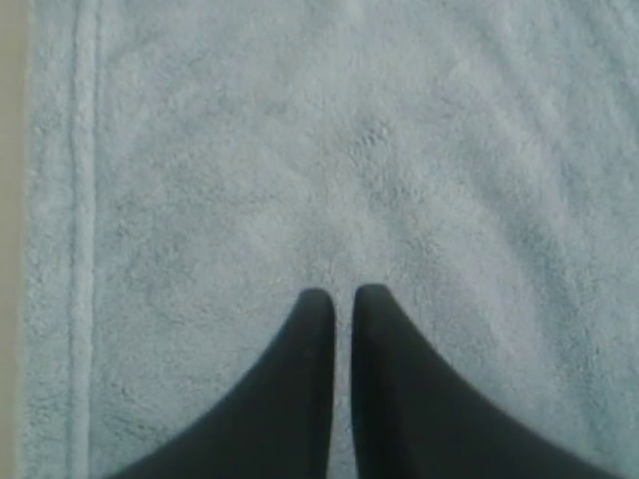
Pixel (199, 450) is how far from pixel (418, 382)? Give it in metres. 0.029 m
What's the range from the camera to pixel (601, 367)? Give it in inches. 8.6 in
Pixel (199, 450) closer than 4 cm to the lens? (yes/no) No
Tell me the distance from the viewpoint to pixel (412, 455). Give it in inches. 2.6 in
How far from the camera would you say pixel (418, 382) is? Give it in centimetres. 8.3 cm
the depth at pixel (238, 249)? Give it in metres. 0.218 m
